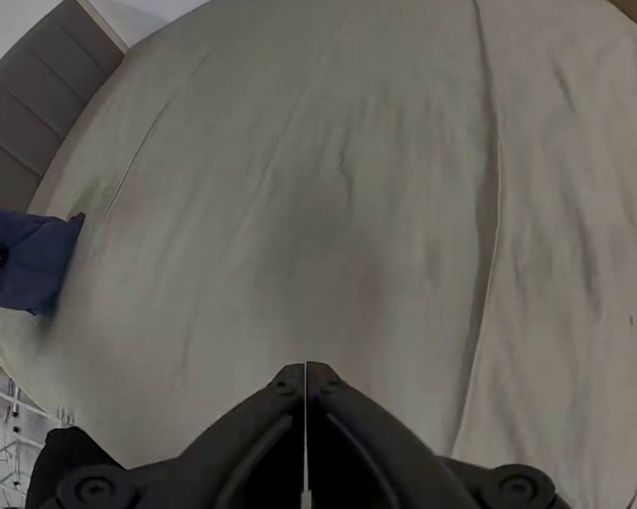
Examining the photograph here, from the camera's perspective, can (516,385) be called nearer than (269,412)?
No

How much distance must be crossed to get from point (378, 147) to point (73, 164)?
2.193ft

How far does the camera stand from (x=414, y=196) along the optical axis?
0.23 m

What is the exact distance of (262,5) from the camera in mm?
528

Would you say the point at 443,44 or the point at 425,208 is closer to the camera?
the point at 425,208

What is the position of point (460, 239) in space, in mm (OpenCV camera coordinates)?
(106, -10, 210)

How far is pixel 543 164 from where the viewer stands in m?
0.21

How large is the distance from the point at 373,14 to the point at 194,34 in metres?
0.49

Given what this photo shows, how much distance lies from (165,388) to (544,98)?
469 mm

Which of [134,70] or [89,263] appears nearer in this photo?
[89,263]

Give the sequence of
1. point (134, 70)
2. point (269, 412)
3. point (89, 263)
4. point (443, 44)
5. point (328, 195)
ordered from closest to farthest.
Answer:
point (269, 412)
point (328, 195)
point (443, 44)
point (89, 263)
point (134, 70)

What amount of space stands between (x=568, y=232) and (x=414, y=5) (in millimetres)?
415

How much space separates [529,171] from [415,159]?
0.10 m

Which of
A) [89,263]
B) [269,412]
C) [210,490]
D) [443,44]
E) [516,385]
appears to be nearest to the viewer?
[210,490]

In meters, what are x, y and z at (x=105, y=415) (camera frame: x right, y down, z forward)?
(-0.230, 0.181, 0.248)

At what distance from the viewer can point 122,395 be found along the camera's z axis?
0.25 meters

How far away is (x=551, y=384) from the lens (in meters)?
0.15

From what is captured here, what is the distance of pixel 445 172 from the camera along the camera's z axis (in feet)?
0.77

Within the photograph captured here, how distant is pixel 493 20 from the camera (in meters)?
0.29

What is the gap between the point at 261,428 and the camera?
7.1 cm

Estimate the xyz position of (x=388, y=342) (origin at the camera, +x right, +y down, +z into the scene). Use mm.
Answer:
(48, 61, 200)

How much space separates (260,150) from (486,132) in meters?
0.23

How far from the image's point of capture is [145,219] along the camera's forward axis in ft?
1.09
